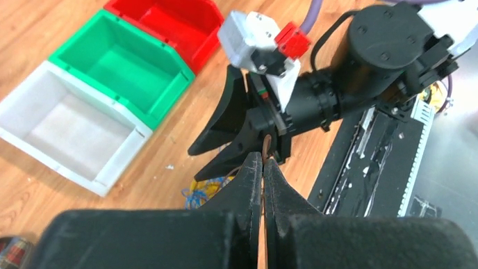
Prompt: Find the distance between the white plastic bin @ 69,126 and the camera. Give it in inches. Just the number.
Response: 19.2

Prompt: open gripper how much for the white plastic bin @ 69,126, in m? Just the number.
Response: 0.120

